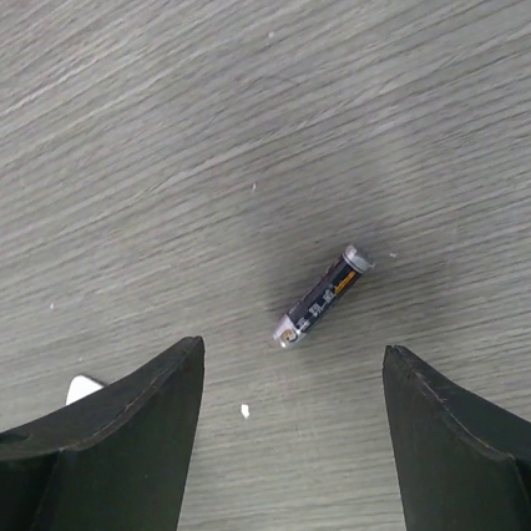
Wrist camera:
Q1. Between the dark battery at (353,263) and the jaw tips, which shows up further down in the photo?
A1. The jaw tips

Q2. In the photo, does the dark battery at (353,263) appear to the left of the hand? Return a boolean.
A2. False

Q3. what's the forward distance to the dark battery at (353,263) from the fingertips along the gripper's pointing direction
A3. 2.6 centimetres

